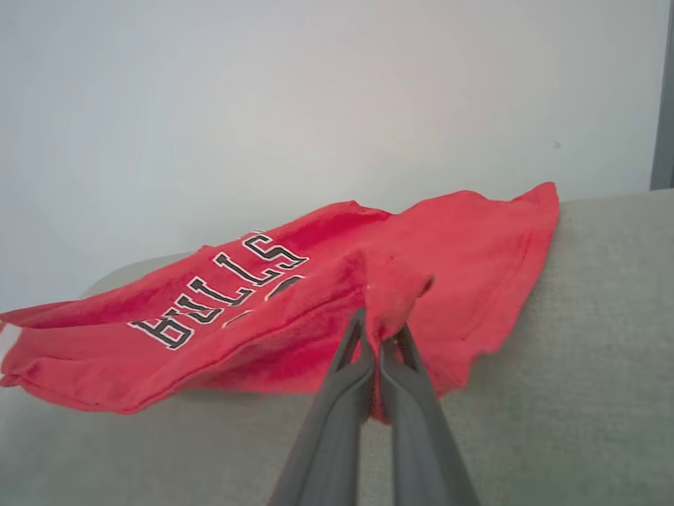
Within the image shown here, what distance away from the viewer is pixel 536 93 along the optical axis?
1.220 ft

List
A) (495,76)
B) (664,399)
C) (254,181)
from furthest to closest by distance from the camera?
(254,181), (495,76), (664,399)

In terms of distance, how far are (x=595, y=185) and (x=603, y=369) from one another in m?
0.36

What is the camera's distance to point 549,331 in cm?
19.3

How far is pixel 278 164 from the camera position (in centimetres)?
56.0

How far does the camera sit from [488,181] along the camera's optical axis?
461 millimetres

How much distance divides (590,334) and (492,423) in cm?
7.5

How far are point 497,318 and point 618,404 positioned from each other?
72mm

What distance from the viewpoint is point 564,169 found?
0.42 m

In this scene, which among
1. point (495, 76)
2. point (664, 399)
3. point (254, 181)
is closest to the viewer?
point (664, 399)

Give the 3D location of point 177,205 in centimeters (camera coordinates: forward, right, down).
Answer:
(69.0, -29.4, -8.9)

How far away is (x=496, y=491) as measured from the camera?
152 millimetres

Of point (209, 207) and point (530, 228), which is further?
point (209, 207)

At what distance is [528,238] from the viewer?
24.3 cm

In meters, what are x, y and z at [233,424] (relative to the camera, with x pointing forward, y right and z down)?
(0.245, -0.069, 0.116)

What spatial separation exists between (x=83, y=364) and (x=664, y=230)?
400 mm

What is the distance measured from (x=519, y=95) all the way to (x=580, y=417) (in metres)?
0.35

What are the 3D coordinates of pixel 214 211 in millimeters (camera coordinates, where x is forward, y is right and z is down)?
(691, -228, -77)

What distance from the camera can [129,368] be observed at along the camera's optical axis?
0.784 ft

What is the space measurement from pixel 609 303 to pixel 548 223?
0.272 ft

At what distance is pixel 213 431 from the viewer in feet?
0.82

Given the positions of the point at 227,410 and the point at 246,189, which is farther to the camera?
the point at 246,189

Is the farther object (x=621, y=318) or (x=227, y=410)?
(x=227, y=410)
